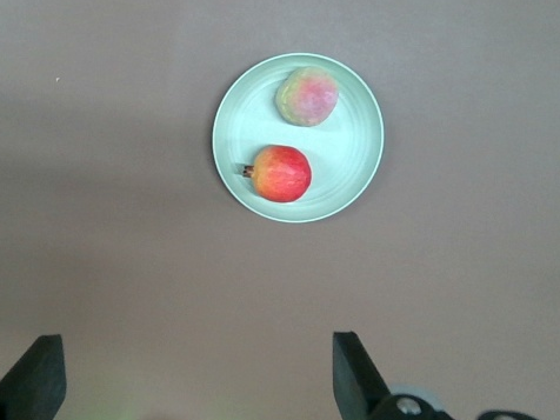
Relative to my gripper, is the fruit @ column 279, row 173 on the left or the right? The fruit @ column 279, row 173? right.
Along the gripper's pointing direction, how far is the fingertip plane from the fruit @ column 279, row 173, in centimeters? The fruit @ column 279, row 173 is 40.9 centimeters ahead.
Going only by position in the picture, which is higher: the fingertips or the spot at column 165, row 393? In the picture, the fingertips appear higher than the spot at column 165, row 393.
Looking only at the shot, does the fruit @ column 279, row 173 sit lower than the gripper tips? No.
